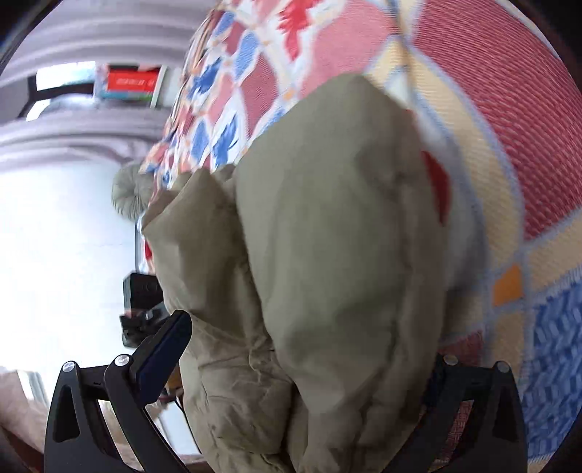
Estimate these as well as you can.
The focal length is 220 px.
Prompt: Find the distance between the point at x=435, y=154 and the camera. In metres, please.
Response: 0.088 metres

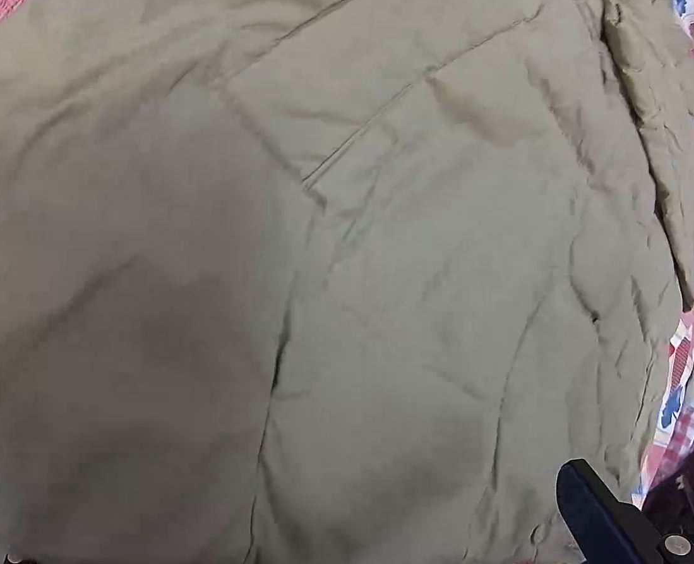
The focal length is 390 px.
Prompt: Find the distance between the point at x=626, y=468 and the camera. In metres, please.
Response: 0.298 metres

